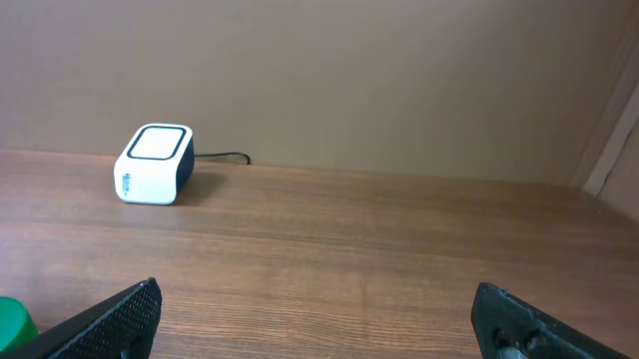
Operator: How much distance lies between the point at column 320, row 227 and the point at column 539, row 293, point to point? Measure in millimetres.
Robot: It's about 273 mm.
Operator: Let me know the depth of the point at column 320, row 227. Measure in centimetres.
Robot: Estimated at 45.9 cm.
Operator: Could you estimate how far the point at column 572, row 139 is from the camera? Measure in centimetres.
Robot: Looks like 61.8 cm.
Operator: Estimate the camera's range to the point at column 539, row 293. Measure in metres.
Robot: 0.368 m.
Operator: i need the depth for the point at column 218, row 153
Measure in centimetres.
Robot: That's 63.5 cm.
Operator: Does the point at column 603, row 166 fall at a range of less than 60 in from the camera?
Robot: Yes
